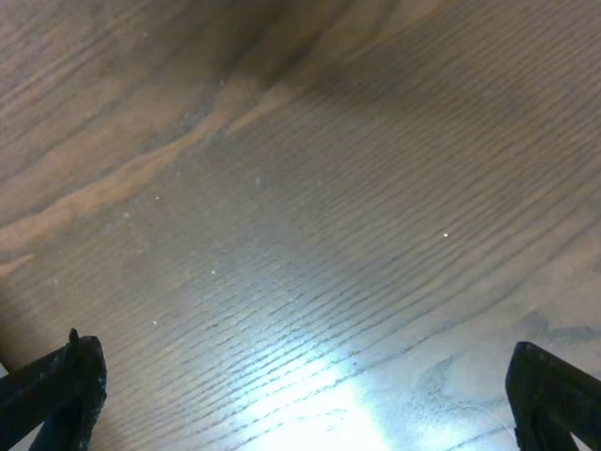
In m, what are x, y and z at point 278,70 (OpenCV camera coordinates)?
(-0.012, -0.088, 0.230)

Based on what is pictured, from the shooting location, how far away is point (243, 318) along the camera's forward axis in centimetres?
24.7

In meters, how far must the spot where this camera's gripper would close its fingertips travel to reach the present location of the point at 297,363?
0.16

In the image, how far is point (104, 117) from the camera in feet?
0.77

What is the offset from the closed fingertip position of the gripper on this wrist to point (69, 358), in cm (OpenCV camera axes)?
(-4.8, -0.7, -1.2)

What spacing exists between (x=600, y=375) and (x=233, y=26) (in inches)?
11.81

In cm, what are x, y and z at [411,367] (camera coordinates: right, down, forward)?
(6.8, 8.7, 24.7)

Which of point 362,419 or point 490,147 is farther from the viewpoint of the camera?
point 362,419

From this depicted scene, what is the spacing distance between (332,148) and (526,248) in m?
0.13

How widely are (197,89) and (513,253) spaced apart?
0.21 m

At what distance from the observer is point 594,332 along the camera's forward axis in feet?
0.79

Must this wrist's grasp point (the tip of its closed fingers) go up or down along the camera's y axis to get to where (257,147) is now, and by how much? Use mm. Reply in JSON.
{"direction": "up", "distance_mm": 80}

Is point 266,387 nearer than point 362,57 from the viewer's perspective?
No

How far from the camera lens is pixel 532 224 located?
23.5 cm

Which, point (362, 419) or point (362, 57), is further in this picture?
point (362, 419)

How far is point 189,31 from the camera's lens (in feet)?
0.75

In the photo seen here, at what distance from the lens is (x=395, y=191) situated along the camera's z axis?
235 millimetres

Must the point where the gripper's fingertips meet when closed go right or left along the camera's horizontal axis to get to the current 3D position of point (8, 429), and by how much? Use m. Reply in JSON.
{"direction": "left", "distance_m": 0.049}

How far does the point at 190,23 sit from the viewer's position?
22.9cm

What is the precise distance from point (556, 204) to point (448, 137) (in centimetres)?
7.5

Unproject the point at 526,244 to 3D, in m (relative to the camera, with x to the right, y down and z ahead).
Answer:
(0.133, 0.011, 0.236)

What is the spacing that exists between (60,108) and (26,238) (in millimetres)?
81

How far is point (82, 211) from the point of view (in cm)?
24.3

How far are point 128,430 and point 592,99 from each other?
342 mm

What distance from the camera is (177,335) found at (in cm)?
24.9
